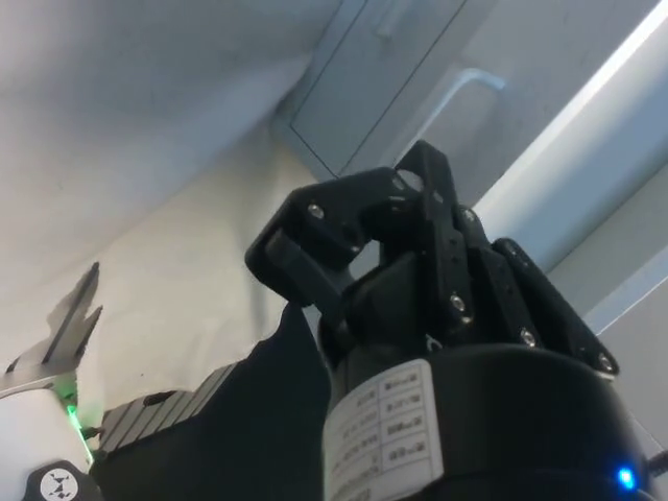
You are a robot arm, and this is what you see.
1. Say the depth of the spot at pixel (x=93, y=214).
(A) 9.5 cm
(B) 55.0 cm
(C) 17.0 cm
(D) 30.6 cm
(B) 55.0 cm
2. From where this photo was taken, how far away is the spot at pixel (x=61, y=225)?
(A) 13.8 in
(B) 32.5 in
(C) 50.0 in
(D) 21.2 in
(D) 21.2 in
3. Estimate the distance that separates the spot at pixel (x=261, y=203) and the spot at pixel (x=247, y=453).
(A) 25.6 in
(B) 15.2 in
(A) 25.6 in
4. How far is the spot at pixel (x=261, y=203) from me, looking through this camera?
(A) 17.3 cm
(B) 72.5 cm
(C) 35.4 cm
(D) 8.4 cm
(B) 72.5 cm
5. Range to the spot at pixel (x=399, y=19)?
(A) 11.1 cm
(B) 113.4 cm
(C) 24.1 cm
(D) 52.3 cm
(D) 52.3 cm
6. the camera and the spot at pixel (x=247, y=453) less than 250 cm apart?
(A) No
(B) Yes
(B) Yes
